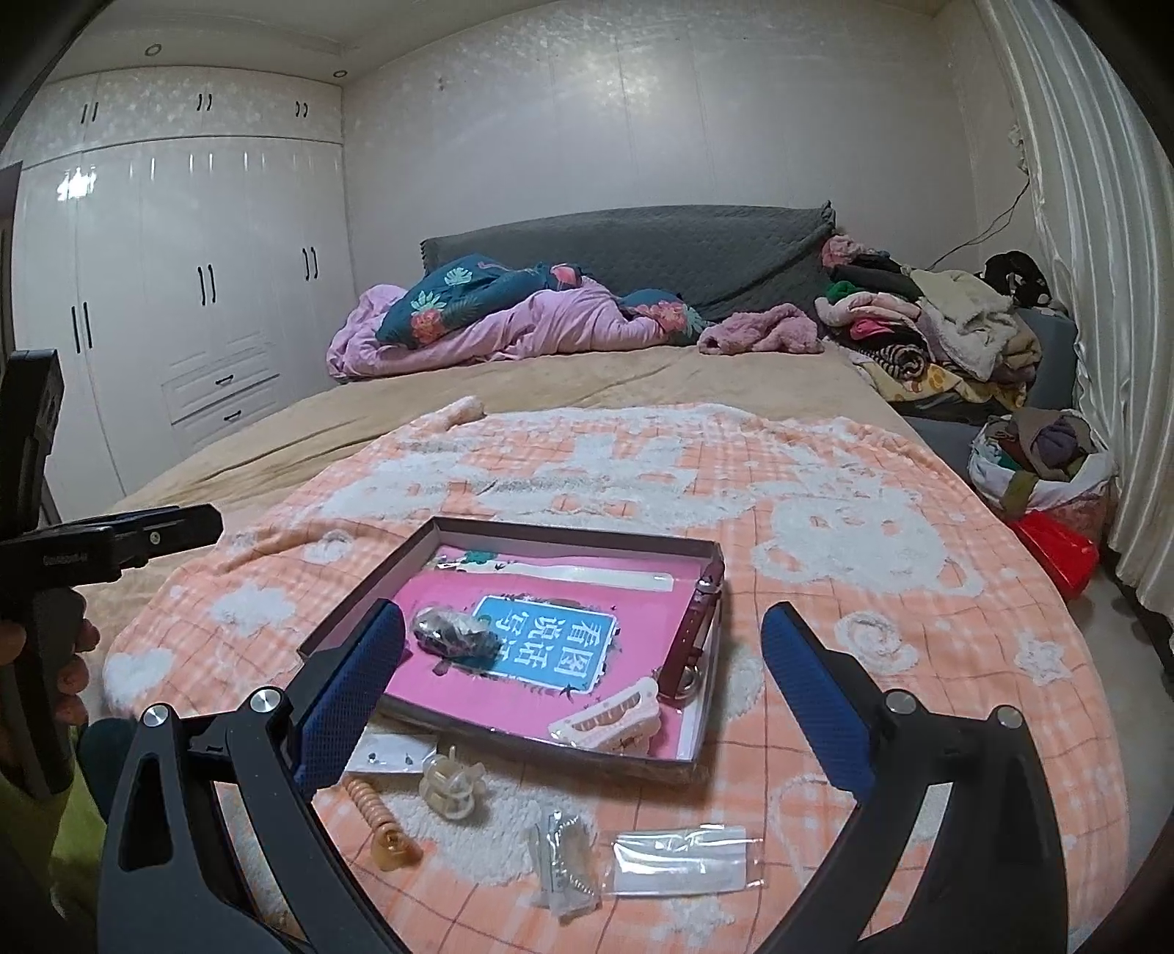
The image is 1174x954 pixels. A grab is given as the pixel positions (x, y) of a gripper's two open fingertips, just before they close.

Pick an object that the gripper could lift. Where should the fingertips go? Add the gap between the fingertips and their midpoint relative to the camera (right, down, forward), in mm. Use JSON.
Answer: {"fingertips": [[438, 671], [500, 622]], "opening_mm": 70, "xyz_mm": [-89, 130, 334]}

